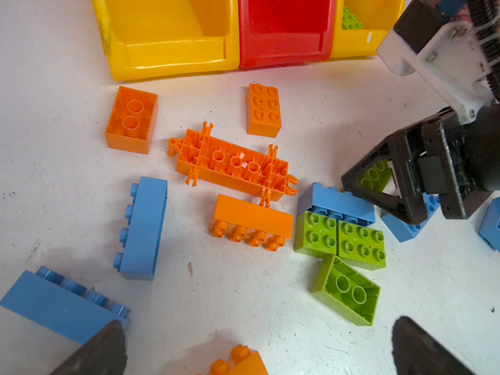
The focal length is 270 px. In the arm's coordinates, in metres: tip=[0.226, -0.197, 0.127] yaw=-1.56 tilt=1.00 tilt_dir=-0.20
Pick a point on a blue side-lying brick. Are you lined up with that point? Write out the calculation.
Blue side-lying brick: pixel (44, 297)
Where the gripper would land, going straight down: (202, 340)
Gap right in the picture ≈ -0.096 m
Gap up in the picture ≈ 0.021 m
Picture right, in the arm's axes = (cos(yaw), sin(yaw)) = (cos(-1.56), sin(-1.56)) = (0.011, -1.000)
Picture up, in the arm's axes = (-sin(yaw), cos(yaw)) = (1.000, 0.011)
Move = gap right * picture right + gap up * picture up = -0.096 * (0.011, -1.000) + 0.021 * (1.000, 0.011) = (0.020, 0.096) m
Goal = tip + move = (0.226, -0.197) + (0.020, 0.096) = (0.246, -0.101) m
Distance to move = sqrt(0.020^2 + 0.096^2) = 0.098 m
Lined up (within 0.02 m)? 0.098 >= 0.02, so no
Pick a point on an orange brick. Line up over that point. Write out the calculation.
Orange brick: pixel (129, 131)
Where the gripper would land, going straight down: (202, 340)
Gap right in the picture ≈ -0.075 m
Gap up in the picture ≈ 0.141 m
Picture right, in the arm's axes = (cos(yaw), sin(yaw)) = (cos(-1.56), sin(-1.56)) = (0.011, -1.000)
Picture up, in the arm's axes = (-sin(yaw), cos(yaw)) = (1.000, 0.011)
Move = gap right * picture right + gap up * picture up = -0.075 * (0.011, -1.000) + 0.141 * (1.000, 0.011) = (0.140, 0.077) m
Goal = tip + move = (0.226, -0.197) + (0.140, 0.077) = (0.366, -0.120) m
Distance to move = sqrt(0.140^2 + 0.077^2) = 0.160 m
Lined up to begin with (within 0.02 m)? 0.160 >= 0.02, so no
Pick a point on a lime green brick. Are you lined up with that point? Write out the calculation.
Lime green brick: pixel (342, 289)
Where the gripper would land, going straight down: (202, 340)
Gap right in the picture ≈ 0.110 m
Gap up in the picture ≈ 0.034 m
Picture right, in the arm's axes = (cos(yaw), sin(yaw)) = (cos(-1.56), sin(-1.56)) = (0.011, -1.000)
Picture up, in the arm's axes = (-sin(yaw), cos(yaw)) = (1.000, 0.011)
Move = gap right * picture right + gap up * picture up = 0.110 * (0.011, -1.000) + 0.034 * (1.000, 0.011) = (0.035, -0.110) m
Goal = tip + move = (0.226, -0.197) + (0.035, -0.110) = (0.261, -0.307) m
Distance to move = sqrt(0.035^2 + (-0.110)^2) = 0.115 m
Lined up (within 0.02 m)? 0.115 >= 0.02, so no
